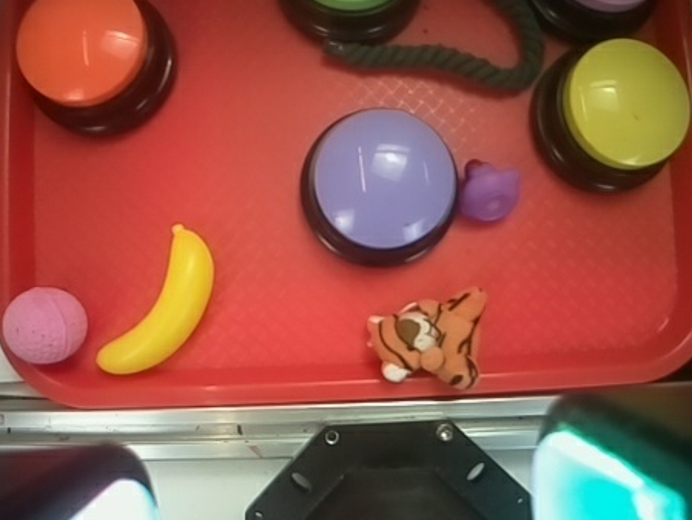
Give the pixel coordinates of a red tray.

(242, 247)

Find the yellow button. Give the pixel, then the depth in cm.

(626, 105), 27.3 cm

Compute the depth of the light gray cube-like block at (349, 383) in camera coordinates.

The camera can't see the light gray cube-like block from here.

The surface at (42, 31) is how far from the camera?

26.5 cm

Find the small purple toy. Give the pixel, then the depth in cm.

(490, 190), 27.2 cm

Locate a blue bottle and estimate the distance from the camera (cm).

I don't see any blue bottle in this image.

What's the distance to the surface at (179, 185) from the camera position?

29.2 cm

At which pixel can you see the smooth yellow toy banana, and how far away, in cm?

(164, 304), 26.3 cm

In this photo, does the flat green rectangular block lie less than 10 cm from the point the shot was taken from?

I don't see a flat green rectangular block.

